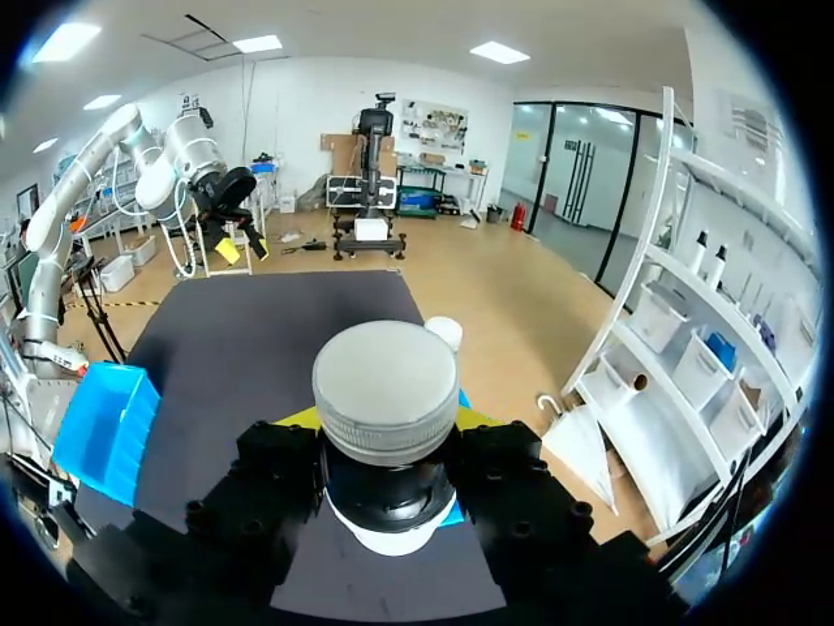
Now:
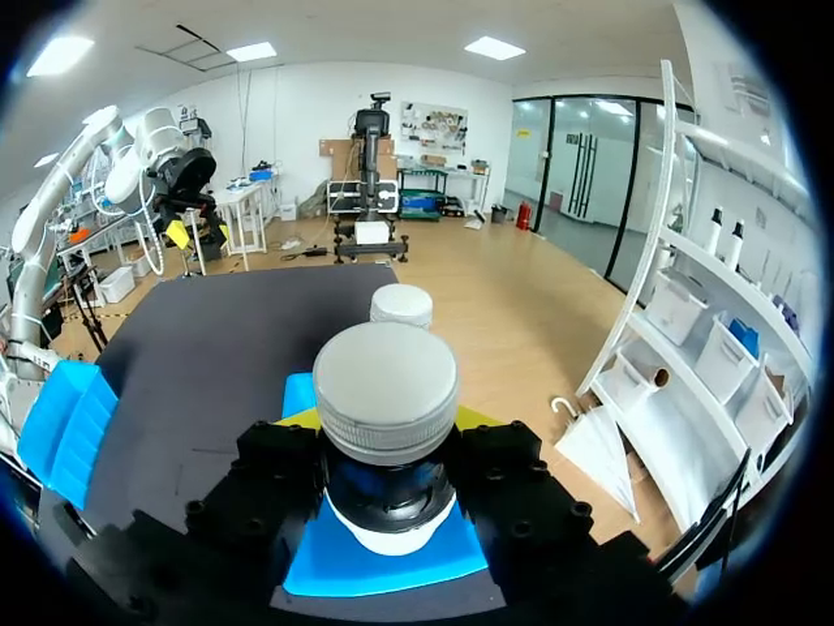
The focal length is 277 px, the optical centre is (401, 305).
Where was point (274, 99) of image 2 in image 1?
[277, 92]
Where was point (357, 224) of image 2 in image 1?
[357, 221]
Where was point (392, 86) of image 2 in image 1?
[396, 85]
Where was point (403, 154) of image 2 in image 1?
[403, 151]
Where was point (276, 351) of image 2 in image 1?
[310, 352]
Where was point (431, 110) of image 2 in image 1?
[433, 109]
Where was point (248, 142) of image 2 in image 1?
[249, 133]
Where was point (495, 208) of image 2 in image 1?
[491, 207]
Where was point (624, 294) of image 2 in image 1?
[612, 298]
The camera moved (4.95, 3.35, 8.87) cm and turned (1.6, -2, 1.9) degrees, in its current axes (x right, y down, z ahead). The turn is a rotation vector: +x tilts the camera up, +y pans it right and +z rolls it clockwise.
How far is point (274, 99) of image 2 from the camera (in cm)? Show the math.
Match in image 1: (277, 92)
Lens distortion: too large to triangulate
Depth by eye ≈ 286.3 cm
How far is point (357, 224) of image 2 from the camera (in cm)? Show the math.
Match in image 1: (357, 221)
Lens distortion: small
Corrected for the turn = (357, 221) rotated by (-1.6, 2, -1.9) degrees = (365, 231)
Shift in x = 365 − 357 = 8 px, too small to triangulate
Depth by eye ≈ 239.5 cm
